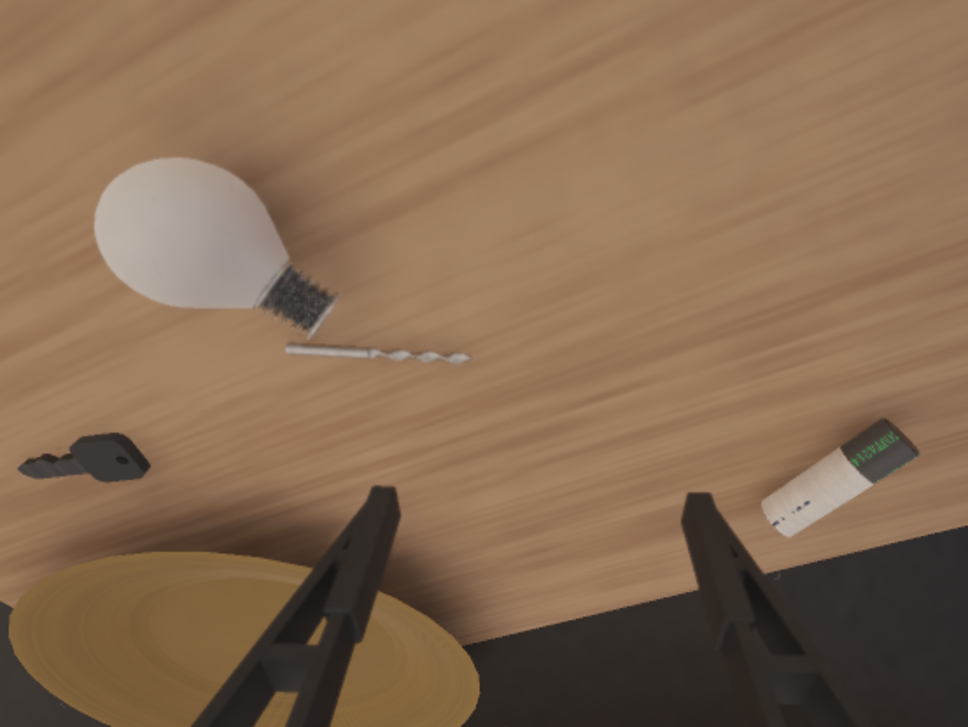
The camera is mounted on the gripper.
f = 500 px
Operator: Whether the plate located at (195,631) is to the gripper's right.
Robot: no
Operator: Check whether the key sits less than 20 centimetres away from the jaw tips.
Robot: yes
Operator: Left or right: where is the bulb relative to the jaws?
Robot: left
